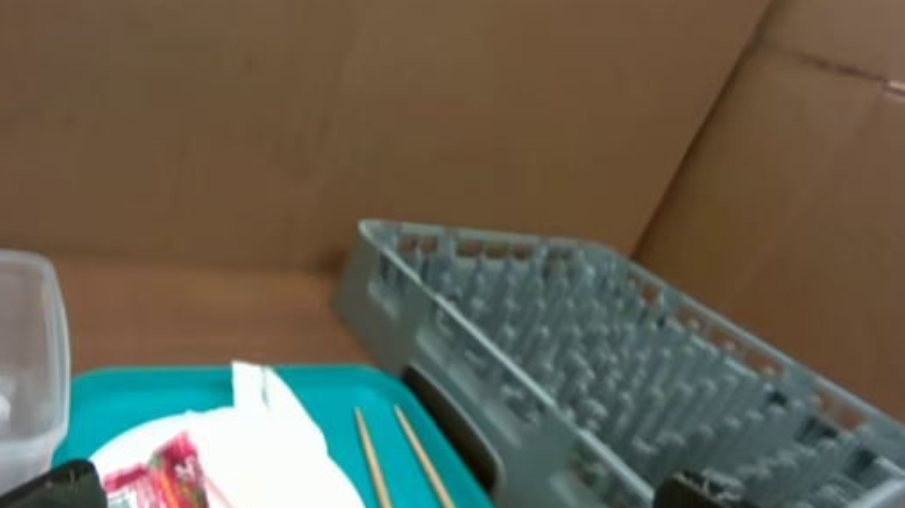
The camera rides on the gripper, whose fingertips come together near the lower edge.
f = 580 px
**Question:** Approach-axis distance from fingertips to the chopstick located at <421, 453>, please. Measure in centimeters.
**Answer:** 30.6 cm

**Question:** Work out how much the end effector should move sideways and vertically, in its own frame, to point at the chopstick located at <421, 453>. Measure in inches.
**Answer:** 1.3 in right, 10.6 in down

